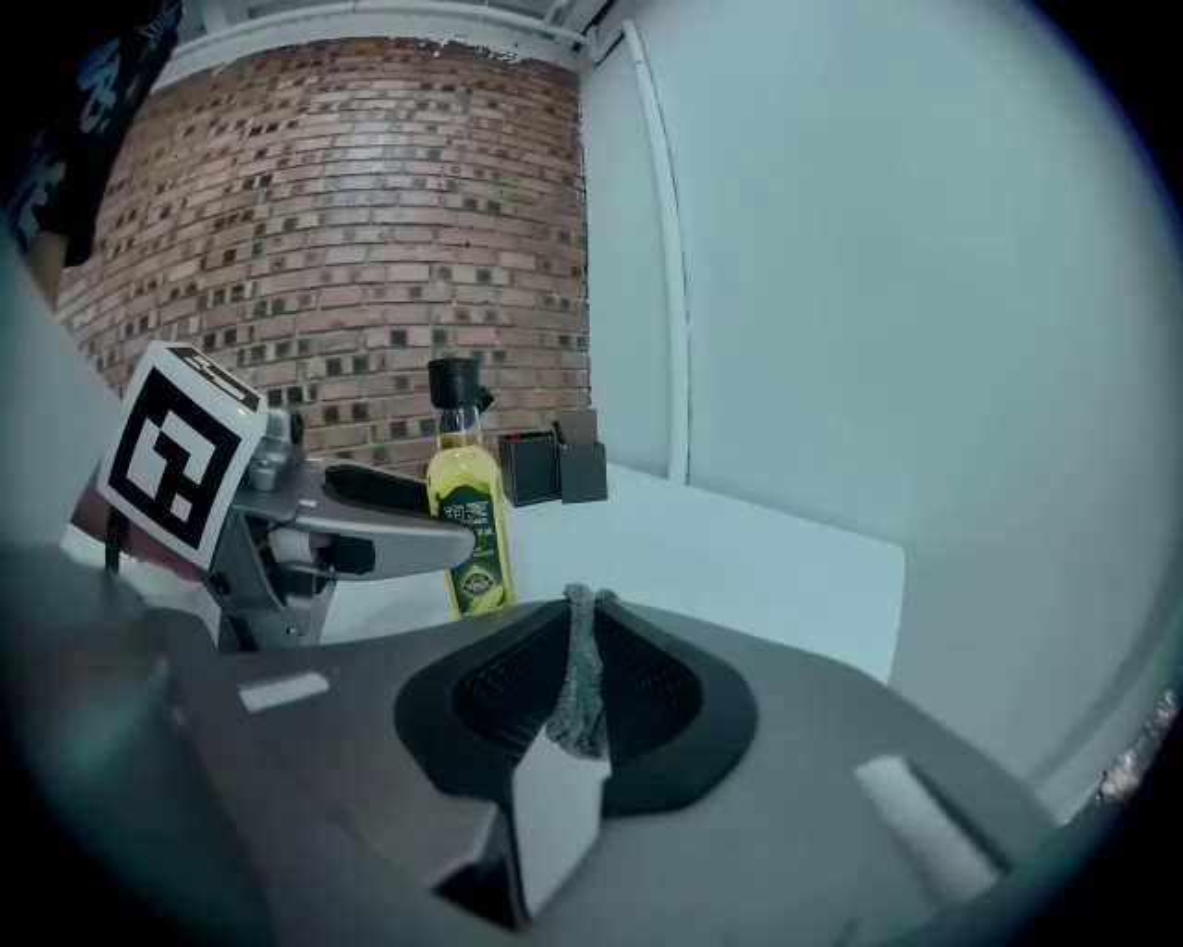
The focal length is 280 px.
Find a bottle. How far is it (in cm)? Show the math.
Position in the image: (463, 472)
Edges: (427, 491), (499, 482)
Apparent size = √((499 − 427)² + (491 − 482)²) = 73 px
Actual size ≈ 4.5 cm
Depth = focal length × actual size / apparent size = 280 × 4.5 / 73 = 17.3 cm
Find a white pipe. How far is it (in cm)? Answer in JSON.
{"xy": [675, 343], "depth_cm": 53.7}
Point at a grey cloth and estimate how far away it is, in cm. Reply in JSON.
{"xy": [577, 698], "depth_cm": 9.6}
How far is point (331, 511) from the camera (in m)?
0.098
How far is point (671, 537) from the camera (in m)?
0.346
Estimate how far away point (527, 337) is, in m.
0.766
